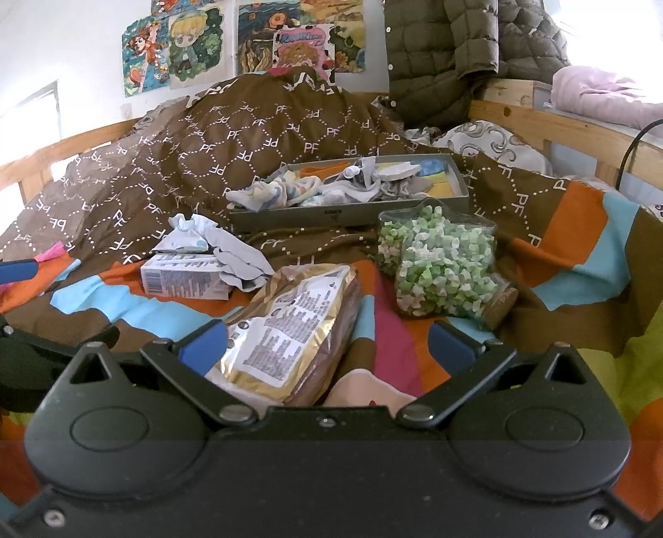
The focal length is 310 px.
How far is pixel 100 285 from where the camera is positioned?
290 millimetres

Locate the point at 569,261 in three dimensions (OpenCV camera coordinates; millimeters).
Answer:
(253, 8, 250)

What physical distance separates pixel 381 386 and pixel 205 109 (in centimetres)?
83.8

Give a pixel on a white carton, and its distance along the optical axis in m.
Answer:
[186,275], 0.327 m

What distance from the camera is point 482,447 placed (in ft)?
0.14

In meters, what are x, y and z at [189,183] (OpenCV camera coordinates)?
(-0.270, -0.137, 0.547)

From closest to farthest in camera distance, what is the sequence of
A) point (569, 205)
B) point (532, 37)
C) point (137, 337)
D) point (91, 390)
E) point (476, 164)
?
point (91, 390) < point (137, 337) < point (569, 205) < point (476, 164) < point (532, 37)

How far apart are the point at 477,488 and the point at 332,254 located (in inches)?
13.30

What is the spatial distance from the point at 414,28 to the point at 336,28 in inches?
17.36

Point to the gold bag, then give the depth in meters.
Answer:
[290,327], 0.201 meters

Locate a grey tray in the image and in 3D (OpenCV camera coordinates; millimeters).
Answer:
[352,215], at (32, -52, 413)

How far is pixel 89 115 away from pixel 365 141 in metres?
1.40

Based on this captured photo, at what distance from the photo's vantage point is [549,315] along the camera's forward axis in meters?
0.21

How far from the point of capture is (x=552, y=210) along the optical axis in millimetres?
305

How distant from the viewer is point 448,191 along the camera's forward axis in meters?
0.48

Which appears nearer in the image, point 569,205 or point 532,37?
point 569,205

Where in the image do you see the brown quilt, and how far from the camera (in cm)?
(207, 153), 64.0 cm

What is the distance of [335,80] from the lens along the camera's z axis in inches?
44.38

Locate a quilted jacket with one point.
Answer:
[439, 54]

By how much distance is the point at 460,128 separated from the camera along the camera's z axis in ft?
2.05

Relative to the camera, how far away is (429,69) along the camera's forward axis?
2.516 ft

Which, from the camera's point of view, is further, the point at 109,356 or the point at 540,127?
the point at 540,127
